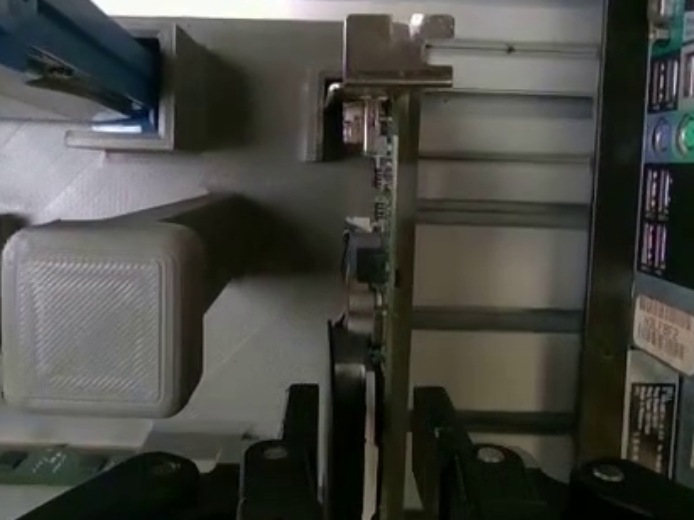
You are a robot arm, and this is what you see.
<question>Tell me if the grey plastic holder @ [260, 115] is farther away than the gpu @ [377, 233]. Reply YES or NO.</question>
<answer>YES</answer>
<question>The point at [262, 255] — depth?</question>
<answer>approximately 9.4 in</answer>
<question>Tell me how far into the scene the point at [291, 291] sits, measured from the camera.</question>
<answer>approximately 9.4 in</answer>
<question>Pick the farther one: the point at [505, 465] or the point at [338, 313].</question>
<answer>the point at [338, 313]</answer>
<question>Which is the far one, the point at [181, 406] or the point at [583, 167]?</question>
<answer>the point at [583, 167]</answer>
